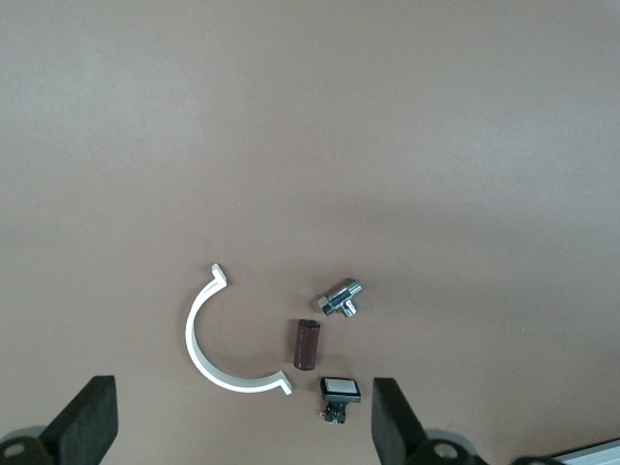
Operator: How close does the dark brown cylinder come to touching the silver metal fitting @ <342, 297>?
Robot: 18 millimeters
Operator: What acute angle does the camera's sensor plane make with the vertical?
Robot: 77°
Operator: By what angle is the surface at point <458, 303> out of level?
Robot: 0°
